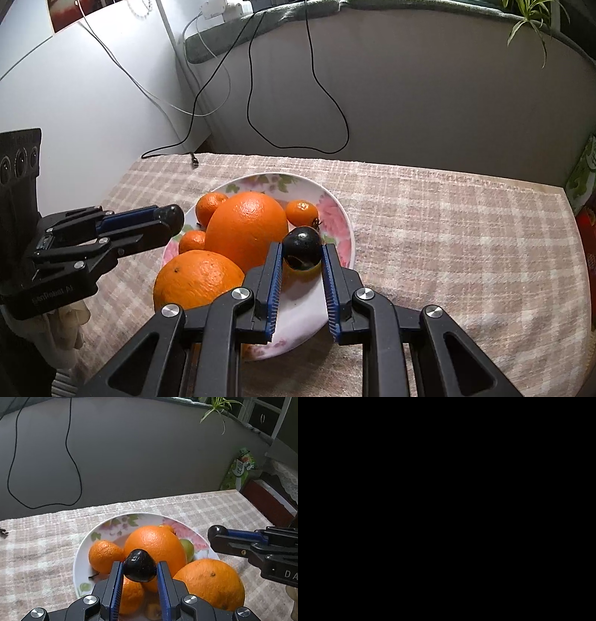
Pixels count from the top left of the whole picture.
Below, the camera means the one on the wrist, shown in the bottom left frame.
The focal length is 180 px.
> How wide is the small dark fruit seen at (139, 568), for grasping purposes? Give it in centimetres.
2.4
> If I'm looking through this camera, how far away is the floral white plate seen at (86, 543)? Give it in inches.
7.7
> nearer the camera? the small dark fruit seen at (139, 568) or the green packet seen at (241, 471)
small dark fruit
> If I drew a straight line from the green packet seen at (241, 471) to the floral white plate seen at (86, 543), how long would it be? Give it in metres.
0.868
